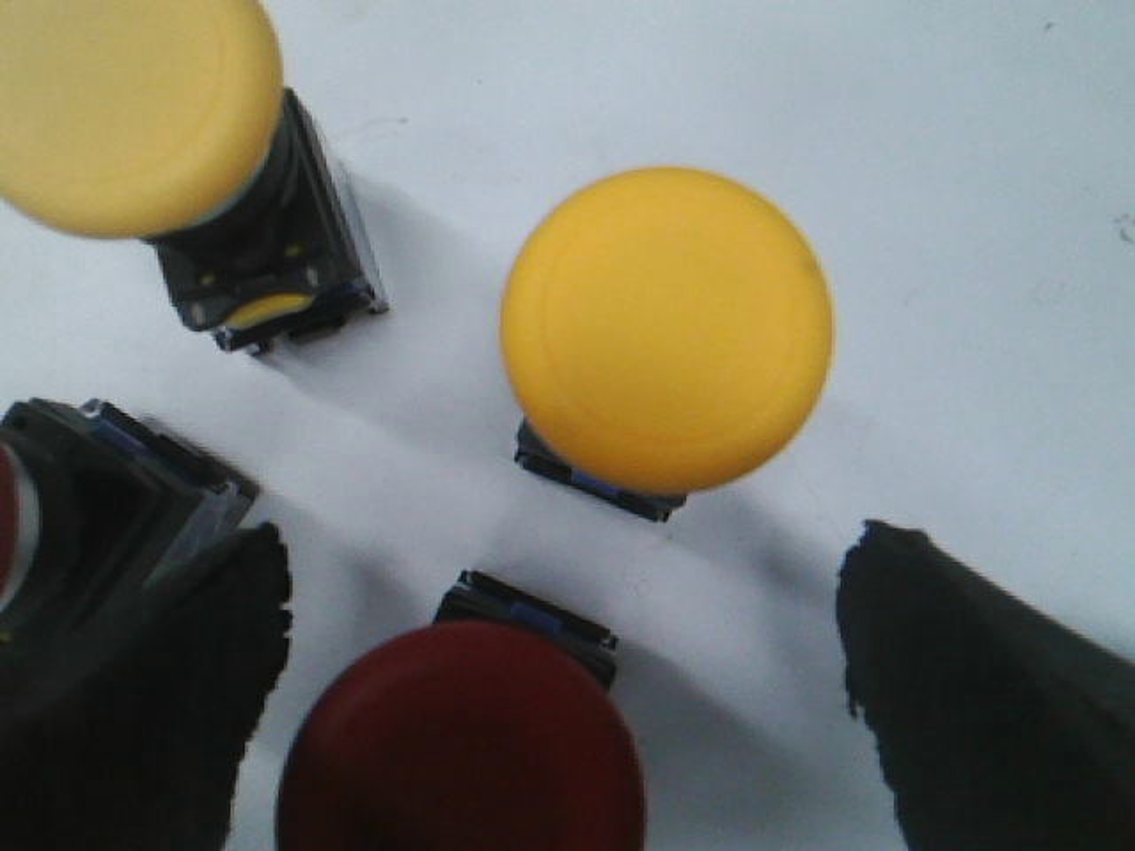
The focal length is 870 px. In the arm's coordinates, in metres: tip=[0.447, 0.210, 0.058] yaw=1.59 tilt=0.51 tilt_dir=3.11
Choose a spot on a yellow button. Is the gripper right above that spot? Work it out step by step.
Yellow button: at (667, 309)
Spot straight below the gripper: (566, 637)
Gap right in the image ~ 0.008 m
Gap up in the image ~ 0.039 m
Image right, in the arm's axes = (cos(yaw), sin(yaw)) = (cos(1.59), sin(1.59)) = (-0.019, 1.000)
Image up, in the arm's axes = (-sin(yaw), cos(yaw)) = (-1.000, -0.019)
Move = gap right * image right + gap up * image up = 0.008 * (-0.019, 1.000) + 0.039 * (-1.000, -0.019) = (-0.039, 0.007) m
Goal = tip + move = (0.447, 0.210) + (-0.039, 0.007) = (0.408, 0.217) m
Length of the move = sqrt((-0.039)**2 + 0.007**2) = 0.040 m
Lined up (within 0.02 m)? 0.040 >= 0.02, so no
